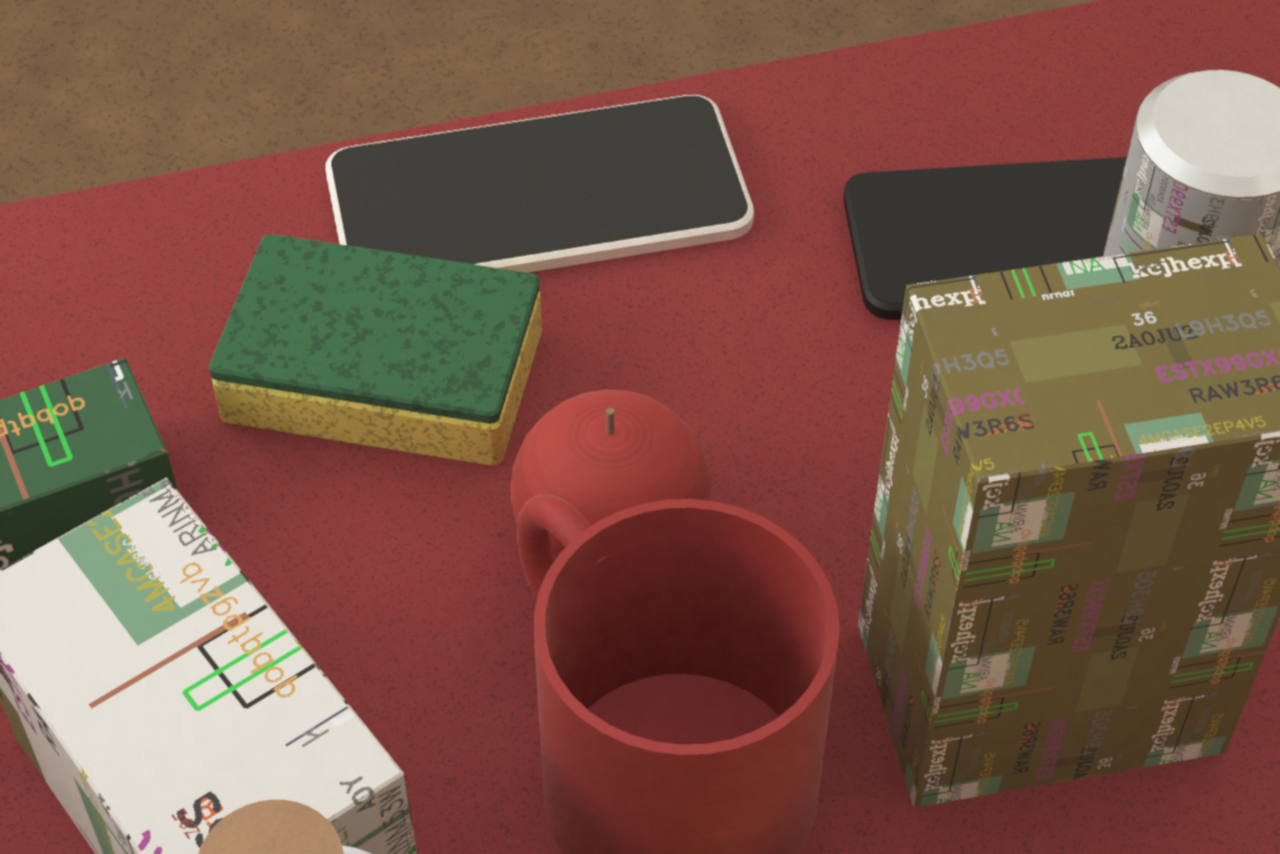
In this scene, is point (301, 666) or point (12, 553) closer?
point (301, 666)

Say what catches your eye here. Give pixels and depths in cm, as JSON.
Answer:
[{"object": "box", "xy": [1077, 517], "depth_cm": 56.0}, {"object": "sponge", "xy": [378, 349], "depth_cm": 73.9}]

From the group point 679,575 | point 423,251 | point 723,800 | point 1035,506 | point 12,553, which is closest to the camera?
point 1035,506

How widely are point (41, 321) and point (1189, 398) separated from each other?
0.416 metres

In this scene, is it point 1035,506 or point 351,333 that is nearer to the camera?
point 1035,506

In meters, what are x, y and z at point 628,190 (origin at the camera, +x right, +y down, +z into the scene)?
(-0.004, -0.086, 0.814)

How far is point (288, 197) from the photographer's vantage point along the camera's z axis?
82.2 centimetres

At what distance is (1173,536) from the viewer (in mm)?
576

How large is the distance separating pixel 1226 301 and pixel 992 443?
8.0cm

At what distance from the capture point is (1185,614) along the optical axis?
1.995ft

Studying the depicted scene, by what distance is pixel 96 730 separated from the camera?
1.936 feet

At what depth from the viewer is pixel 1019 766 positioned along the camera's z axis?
2.158 feet

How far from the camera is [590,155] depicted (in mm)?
825

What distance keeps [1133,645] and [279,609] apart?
0.875 ft

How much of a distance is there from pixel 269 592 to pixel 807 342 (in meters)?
0.205

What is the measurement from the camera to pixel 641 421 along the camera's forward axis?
2.245ft

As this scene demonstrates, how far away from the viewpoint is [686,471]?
0.683 m

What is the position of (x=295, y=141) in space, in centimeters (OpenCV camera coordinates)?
(-33.7, -27.9, 219.1)
